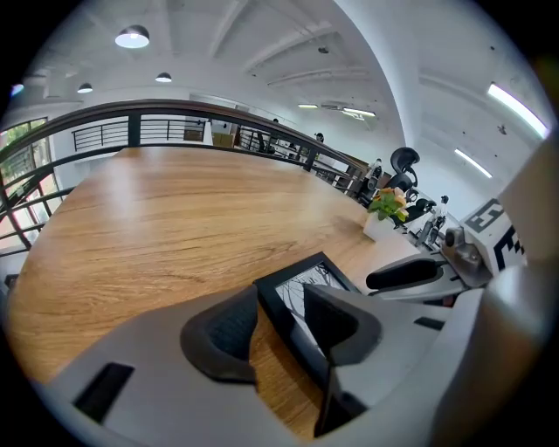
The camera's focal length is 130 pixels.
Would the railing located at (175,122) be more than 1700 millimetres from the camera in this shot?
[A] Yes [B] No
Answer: [A] Yes
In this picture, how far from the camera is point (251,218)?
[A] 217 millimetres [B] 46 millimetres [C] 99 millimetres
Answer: [A] 217 millimetres
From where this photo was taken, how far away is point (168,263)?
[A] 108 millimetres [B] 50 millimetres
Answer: [A] 108 millimetres
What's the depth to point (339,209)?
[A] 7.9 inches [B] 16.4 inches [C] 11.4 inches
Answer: [B] 16.4 inches
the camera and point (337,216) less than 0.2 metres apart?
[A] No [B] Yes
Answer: [A] No
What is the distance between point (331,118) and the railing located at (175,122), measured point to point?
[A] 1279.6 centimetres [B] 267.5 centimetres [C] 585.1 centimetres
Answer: [C] 585.1 centimetres
